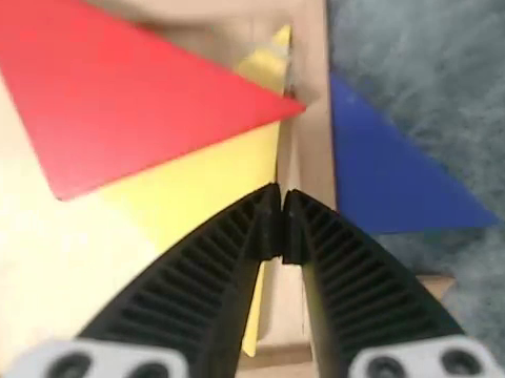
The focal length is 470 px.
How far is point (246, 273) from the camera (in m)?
0.103
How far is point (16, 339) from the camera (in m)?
0.143
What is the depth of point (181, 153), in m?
0.122
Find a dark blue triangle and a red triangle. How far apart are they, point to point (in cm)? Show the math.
Dark blue triangle: at (394, 189), depth ≈ 13.9 cm
Red triangle: at (113, 102), depth ≈ 11.9 cm
Difference across the image ≈ 7.8 cm
Depth difference = 13.9 - 11.9 = 2.0 cm
Total distance = √(difference across the image² + depth difference²) = √(7.8² + 2.0²) = 8.1 cm
